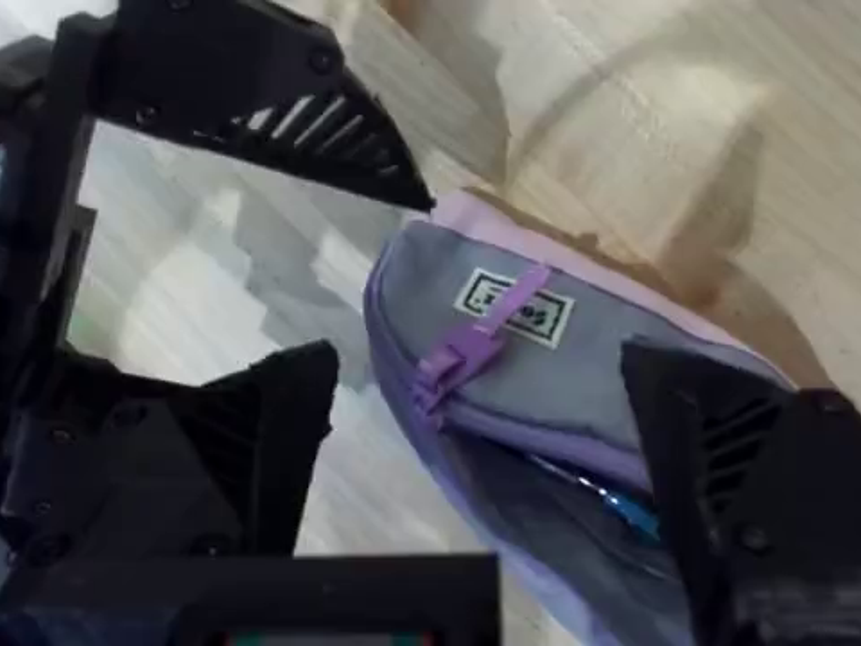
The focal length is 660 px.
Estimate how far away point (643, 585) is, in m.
0.249
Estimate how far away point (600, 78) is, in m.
0.250
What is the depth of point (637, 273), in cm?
27.0
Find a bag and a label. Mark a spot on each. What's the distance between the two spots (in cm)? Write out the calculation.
Bag: at (499, 314), depth ≈ 22.3 cm
Label: at (540, 320), depth ≈ 23.0 cm
Gap in the image plane ≈ 1.5 cm
Depth gap = 23.0 − 22.3 = 0.7 cm
Straight-line distance = √(gap in the image plane² + depth gap²) = √(1.5² + 0.7²) = 1.7 cm
